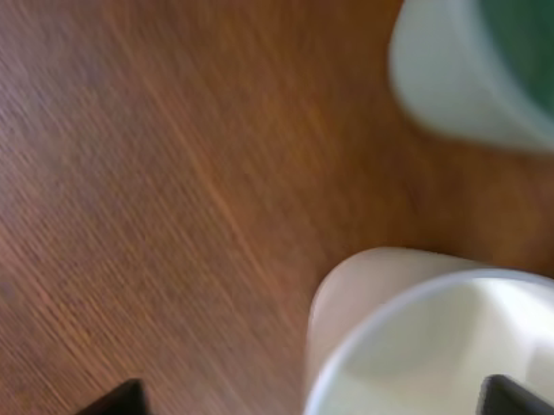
(1) Is a right pan the correct fix for the cream cup at (455, 366) being off-centre?
Solution: yes
(2) If the camera swivels sideways, in which direction, right or left, does the cream cup at (455, 366) get centred before it is lost?
Solution: right
